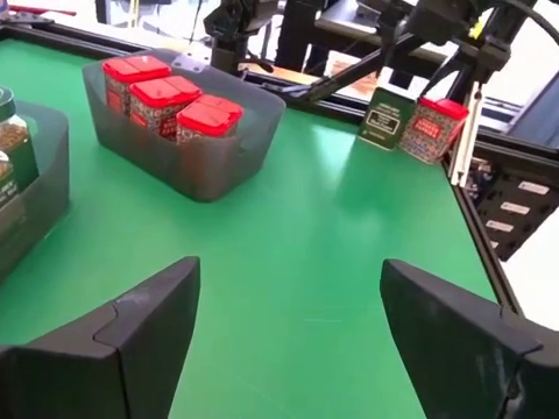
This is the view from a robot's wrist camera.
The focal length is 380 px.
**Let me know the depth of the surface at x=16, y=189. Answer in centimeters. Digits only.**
25.9

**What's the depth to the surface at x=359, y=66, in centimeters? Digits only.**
55.2

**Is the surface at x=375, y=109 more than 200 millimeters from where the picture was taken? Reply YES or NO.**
YES

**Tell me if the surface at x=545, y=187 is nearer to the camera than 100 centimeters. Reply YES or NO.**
YES

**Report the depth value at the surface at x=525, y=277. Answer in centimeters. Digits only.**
155.3

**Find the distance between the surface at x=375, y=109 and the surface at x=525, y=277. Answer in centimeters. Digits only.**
137.1

